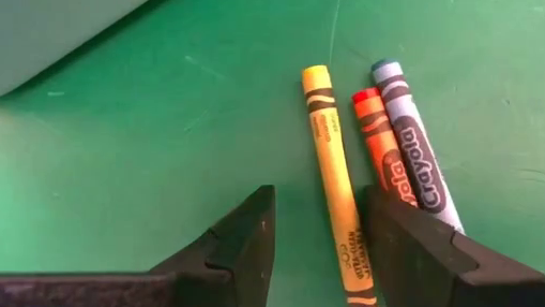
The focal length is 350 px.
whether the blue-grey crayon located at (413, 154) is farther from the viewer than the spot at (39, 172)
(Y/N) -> N
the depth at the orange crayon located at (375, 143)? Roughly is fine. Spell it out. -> Ten centimetres
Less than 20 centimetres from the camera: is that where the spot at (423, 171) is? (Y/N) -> Y
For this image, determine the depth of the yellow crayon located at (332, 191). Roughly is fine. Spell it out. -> Ten centimetres
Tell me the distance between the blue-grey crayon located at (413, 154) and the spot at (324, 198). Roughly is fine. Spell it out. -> Three centimetres
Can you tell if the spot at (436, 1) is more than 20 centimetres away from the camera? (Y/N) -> N
